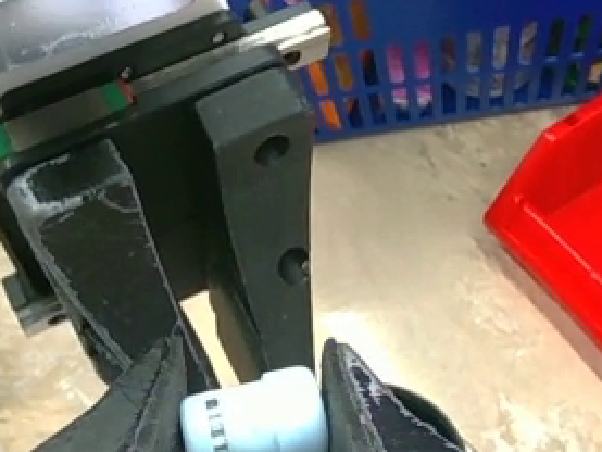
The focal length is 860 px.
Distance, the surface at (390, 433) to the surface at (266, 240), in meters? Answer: Just about 0.087 metres.
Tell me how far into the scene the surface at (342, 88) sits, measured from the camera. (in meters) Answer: Close to 0.528 metres.
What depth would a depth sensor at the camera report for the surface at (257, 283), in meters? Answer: 0.185 metres.
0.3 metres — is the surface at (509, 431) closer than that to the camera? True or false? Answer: false
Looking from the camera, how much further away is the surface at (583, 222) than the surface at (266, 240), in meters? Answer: I'd say 0.340 metres.
